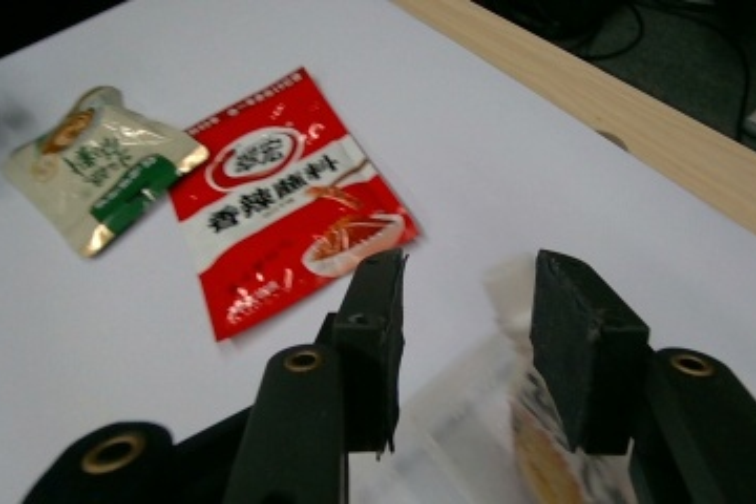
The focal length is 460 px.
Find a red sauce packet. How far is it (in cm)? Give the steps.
Position in the image: (288, 208)
Edge pixels: (189, 245), (361, 149)
Apparent size = √((361 - 189)² + (245 - 149)²) = 197 px
Actual size ≈ 15.6 cm
Distance from the camera = focal length × actual size / apparent size = 460 × 15.6 / 197 = 36.4 cm
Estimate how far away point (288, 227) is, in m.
0.336
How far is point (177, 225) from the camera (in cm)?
36.9
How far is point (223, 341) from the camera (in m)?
0.312
